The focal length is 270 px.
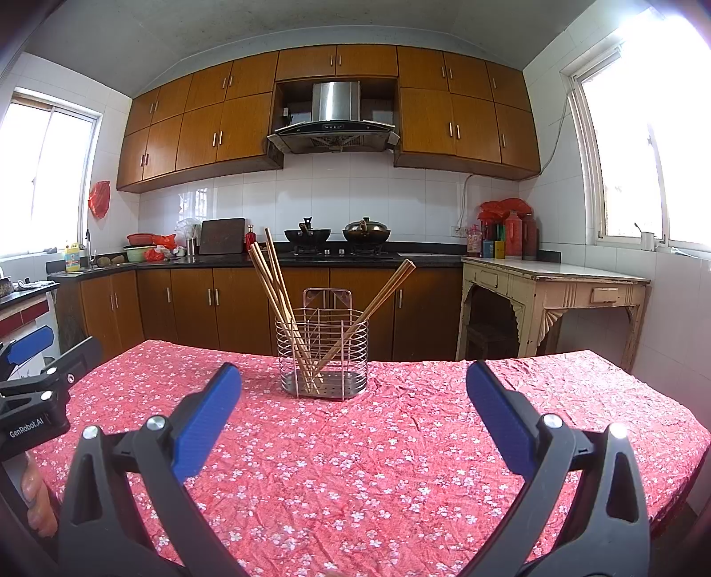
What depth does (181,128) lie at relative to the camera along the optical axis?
154.6 centimetres

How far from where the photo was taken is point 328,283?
1.53 m

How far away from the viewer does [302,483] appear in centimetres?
23.3

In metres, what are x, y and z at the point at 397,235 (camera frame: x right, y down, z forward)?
(0.323, -0.414, 2.024)

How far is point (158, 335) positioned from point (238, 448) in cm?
190.1

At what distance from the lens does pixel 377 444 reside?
30.3 centimetres

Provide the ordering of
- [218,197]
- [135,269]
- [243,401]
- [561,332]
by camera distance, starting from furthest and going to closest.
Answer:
[218,197] → [135,269] → [561,332] → [243,401]

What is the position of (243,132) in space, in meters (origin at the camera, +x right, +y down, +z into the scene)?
(-0.775, -1.096, 1.561)

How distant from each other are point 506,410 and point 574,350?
5.956 feet

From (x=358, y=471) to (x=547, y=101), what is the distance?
90.91 inches

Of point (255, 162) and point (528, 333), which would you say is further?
point (255, 162)

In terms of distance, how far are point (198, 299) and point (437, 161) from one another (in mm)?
1875

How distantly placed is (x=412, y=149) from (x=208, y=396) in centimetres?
180.4

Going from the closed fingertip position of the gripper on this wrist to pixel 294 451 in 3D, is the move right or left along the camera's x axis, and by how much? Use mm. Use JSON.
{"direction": "left", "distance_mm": 74}

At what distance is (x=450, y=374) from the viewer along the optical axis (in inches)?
19.33

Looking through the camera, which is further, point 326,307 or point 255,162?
point 255,162

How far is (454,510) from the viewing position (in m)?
0.19

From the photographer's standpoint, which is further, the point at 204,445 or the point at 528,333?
the point at 528,333

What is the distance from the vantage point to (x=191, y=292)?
155.9 cm

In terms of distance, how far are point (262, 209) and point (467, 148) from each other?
5.207 ft

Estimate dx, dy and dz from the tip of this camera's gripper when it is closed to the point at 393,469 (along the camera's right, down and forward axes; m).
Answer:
(0.043, 0.166, 0.128)

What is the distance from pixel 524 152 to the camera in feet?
5.03

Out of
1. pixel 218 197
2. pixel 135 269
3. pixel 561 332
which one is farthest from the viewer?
pixel 218 197

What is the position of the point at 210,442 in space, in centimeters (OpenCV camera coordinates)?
(-5.1, 5.4, 7.5)

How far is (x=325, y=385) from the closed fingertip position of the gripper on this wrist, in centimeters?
33.1

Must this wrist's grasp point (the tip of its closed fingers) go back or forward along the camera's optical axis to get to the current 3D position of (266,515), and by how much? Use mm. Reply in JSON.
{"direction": "forward", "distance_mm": 52}

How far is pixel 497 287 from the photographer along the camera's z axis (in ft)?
3.31
